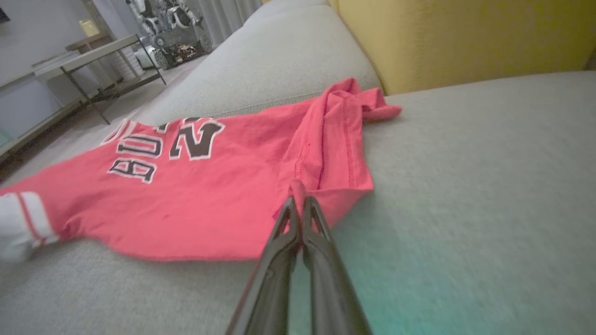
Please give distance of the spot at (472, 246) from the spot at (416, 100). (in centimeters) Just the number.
19.5
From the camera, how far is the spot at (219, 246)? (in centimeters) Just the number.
14.0
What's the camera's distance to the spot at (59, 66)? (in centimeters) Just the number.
145.5
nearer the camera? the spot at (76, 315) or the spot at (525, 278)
spot at (525, 278)
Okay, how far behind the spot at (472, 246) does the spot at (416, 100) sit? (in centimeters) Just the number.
13.7
